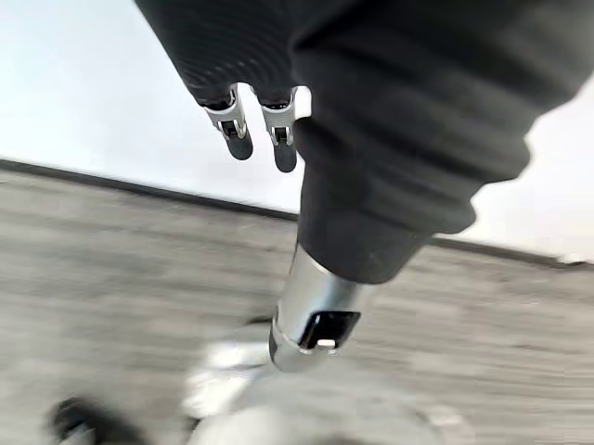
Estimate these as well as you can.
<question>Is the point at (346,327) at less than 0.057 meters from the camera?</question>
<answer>no</answer>
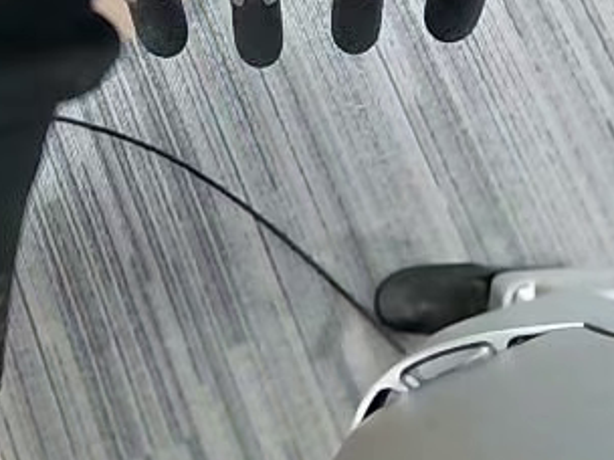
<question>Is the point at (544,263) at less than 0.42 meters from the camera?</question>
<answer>no</answer>
